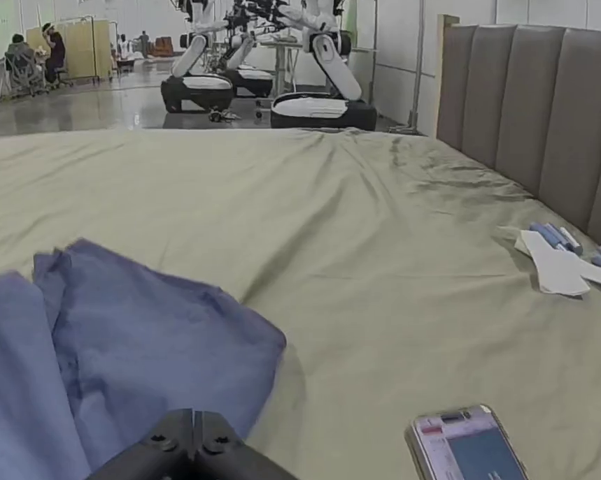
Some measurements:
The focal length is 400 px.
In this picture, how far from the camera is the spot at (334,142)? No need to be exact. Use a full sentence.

In camera coordinates, the spot at (334,142) has a depth of 100 centimeters.

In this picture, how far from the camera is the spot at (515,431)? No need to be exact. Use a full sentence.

In camera coordinates, the spot at (515,431) has a depth of 26 centimeters.

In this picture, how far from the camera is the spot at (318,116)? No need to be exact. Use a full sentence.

In camera coordinates, the spot at (318,116) has a depth of 251 centimeters.

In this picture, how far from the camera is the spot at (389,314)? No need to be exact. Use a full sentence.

In camera coordinates, the spot at (389,314) has a depth of 37 centimeters.

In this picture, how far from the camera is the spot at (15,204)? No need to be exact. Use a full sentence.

In camera coordinates, the spot at (15,204) has a depth of 51 centimeters.

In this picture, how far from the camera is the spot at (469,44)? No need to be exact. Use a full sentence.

In camera coordinates, the spot at (469,44) has a depth of 94 centimeters.

